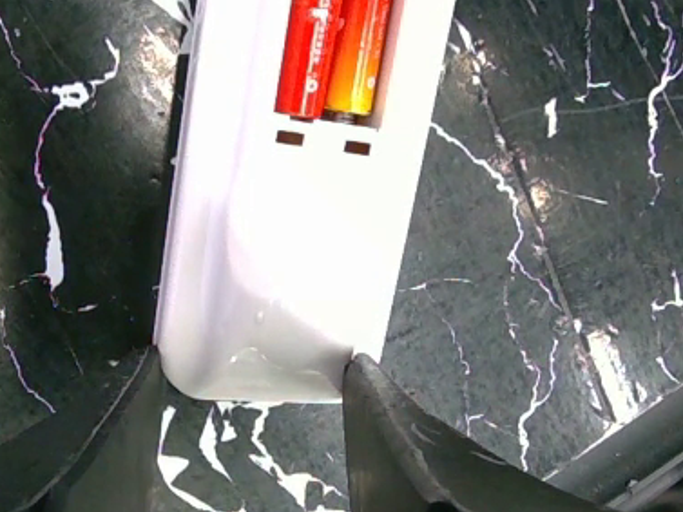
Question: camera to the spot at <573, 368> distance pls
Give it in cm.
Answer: 19.4 cm

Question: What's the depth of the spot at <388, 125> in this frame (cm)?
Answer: 14.0 cm

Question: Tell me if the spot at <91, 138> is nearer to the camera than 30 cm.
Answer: Yes

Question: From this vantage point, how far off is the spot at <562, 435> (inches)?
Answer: 7.8 in

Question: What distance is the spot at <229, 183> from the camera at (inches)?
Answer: 5.3 in

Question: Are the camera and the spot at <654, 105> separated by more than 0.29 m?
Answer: No

